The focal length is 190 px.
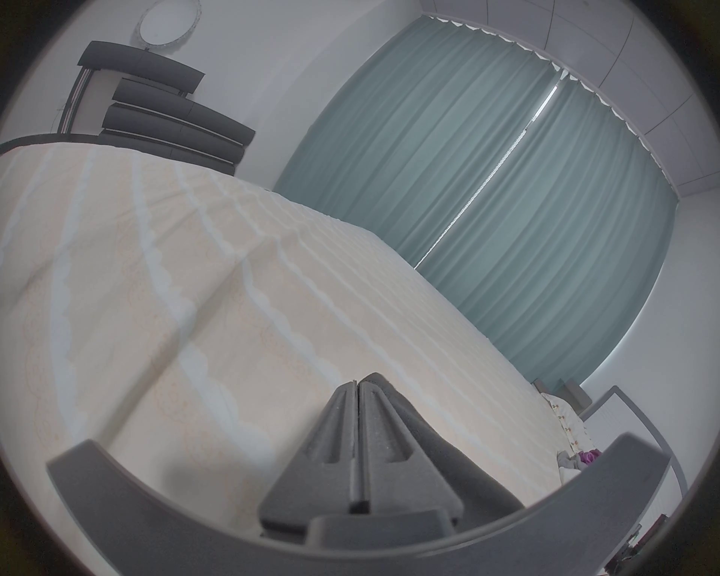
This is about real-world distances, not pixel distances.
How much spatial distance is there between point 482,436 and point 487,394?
14.9 centimetres

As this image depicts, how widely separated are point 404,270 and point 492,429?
0.626m

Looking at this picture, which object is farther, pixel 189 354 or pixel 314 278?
pixel 314 278

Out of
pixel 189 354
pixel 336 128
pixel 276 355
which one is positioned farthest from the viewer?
pixel 336 128

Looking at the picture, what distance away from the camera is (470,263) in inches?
48.56

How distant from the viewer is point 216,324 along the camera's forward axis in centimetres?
11.1

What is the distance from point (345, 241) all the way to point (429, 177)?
3.816ft

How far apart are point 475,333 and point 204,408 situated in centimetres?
86.5

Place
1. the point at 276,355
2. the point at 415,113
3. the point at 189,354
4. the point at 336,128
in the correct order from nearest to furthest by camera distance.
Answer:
the point at 189,354, the point at 276,355, the point at 415,113, the point at 336,128

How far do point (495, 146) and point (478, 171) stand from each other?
0.250 metres

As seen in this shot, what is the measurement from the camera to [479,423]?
0.700 feet

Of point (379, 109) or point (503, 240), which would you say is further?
point (379, 109)

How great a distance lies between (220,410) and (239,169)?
2.048 metres

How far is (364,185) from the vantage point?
151.3cm

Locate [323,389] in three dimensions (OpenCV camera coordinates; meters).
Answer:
(-0.026, 0.073, 0.129)

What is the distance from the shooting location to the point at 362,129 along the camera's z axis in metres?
1.413

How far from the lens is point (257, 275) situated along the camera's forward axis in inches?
7.08

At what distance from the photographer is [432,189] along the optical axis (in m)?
1.282

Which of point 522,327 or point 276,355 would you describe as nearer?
point 276,355

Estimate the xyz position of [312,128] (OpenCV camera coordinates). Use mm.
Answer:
(-472, -1595, 1586)

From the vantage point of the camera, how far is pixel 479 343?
2.019 ft

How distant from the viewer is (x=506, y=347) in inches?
47.03

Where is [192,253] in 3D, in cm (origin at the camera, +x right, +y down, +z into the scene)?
(-14.9, -3.0, 13.9)
